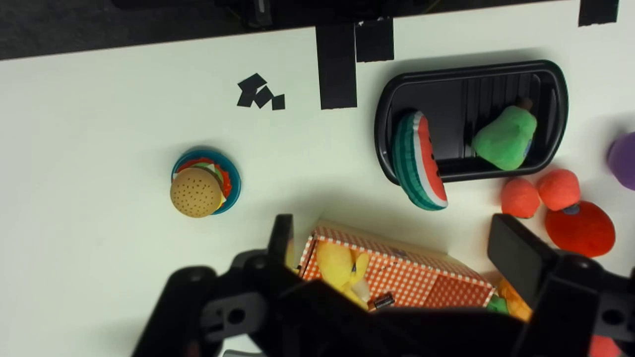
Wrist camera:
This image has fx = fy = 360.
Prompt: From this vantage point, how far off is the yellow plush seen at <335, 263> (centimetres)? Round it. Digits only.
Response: 51

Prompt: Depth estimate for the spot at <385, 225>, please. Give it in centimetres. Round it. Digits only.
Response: 56

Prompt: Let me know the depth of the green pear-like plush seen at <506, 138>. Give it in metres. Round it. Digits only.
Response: 0.46

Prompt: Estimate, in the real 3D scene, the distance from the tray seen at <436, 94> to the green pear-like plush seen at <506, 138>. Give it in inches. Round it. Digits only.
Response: 4

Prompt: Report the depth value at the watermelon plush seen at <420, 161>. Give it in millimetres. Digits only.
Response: 452

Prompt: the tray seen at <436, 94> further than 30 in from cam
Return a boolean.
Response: False

